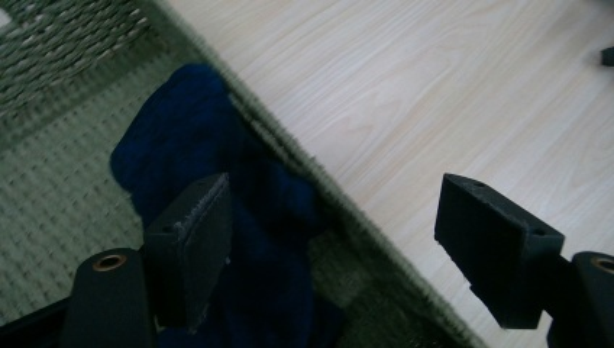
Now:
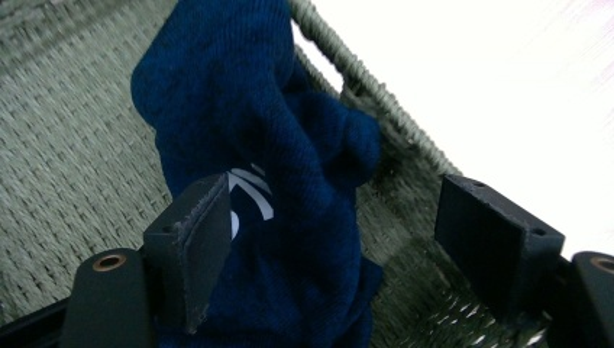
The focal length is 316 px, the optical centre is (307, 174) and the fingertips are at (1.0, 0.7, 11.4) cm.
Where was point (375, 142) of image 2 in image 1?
[313, 204]
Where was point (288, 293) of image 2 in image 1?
[249, 339]
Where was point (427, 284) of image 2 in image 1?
[390, 323]
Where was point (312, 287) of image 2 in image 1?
[270, 333]
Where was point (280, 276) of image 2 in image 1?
[241, 324]
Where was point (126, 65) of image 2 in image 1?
[114, 135]
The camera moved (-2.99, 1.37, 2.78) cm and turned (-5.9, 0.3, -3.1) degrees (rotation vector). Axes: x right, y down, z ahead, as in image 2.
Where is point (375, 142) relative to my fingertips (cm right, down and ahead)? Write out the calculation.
Same point in image 1: (313, 204)
Lens distortion: small
Corrected for the turn = (313, 204) rotated by (5.9, -0.3, 3.1) degrees = (311, 172)
Disparity in x = 311 - 375 = -64 px
Pixels from centre = 311 - 307 = 4 px
Depth = (focal length * move right - pixels from centre * move ahead) / disparity = (316 * (-2.99) - 4 * 2.78) / (-64) = (-944.84 - 11.12) / (-64) = -955.96 / (-64) = 14.9 cm
Right of the camera = (x - centre x) * depth / focal length = (375 - 307) * 14.9 / 316 = 3.2 cm
Down from the camera = (y - centre y) * depth / focal length = (142 - 174) * 14.9 / 316 = -1.5 cm
Offset = (right, down, depth) - fingertips = (3.2, -1.5, 14.9) - (1.0, 0.7, 11.4) = (2.2, -2.2, 3.5) cm
Between the fingers? no
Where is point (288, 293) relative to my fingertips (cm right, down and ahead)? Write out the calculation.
Same point in image 1: (249, 339)
Lens distortion: small
Corrected for the turn = (249, 339) rotated by (5.9, -0.3, 3.1) degrees = (242, 297)
Disparity in x = 242 - 288 = -46 px
Pixels from centre = 242 - 307 = -65 px
Depth = (focal length * move right - pixels from centre * move ahead) / disparity = (316 * (-2.99) - (-65) * 2.78) / (-46) = (-944.84 - (-180.7)) / (-46) = -764.14 / (-46) = 16.6 cm
Right of the camera = (x - centre x) * depth / focal length = (288 - 307) * 16.6 / 316 = -1.0 cm
Down from the camera = (y - centre y) * depth / focal length = (293 - 174) * 16.6 / 316 = 6.3 cm
Offset = (right, down, depth) - fingertips = (-1.0, 6.3, 16.6) - (1.0, 0.7, 11.4) = (-2.0, 5.6, 5.2) cm
Between the fingers? no
